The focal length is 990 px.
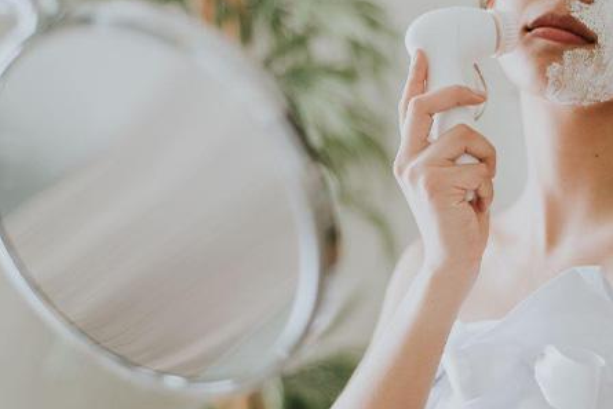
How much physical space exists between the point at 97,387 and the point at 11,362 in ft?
0.72

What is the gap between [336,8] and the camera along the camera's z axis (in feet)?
6.05

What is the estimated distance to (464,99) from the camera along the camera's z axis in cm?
78

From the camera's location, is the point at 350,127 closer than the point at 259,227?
No

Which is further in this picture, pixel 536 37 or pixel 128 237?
pixel 536 37

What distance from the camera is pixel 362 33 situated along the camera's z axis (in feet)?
6.33

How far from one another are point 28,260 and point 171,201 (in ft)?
0.35

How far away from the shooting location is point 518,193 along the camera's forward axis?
142cm

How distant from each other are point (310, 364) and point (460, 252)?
104 centimetres

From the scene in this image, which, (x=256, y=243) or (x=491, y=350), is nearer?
(x=256, y=243)

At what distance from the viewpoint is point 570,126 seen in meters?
1.08

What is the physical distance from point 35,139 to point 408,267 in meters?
0.69

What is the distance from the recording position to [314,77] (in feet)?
6.01

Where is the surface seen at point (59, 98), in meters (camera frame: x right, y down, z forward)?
(-0.13, -0.06, 0.54)

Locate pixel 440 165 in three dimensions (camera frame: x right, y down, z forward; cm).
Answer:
(10, -3, 76)

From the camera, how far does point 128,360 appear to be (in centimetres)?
54

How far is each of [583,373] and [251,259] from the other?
432mm

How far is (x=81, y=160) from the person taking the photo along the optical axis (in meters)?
0.53

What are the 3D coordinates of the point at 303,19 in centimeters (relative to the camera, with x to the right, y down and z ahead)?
(0, -35, 186)

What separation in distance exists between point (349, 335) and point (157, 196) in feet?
5.19

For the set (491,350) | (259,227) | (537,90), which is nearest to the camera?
(259,227)

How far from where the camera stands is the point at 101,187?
1.71 ft

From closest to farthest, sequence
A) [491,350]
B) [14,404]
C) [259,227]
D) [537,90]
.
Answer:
[259,227], [491,350], [537,90], [14,404]
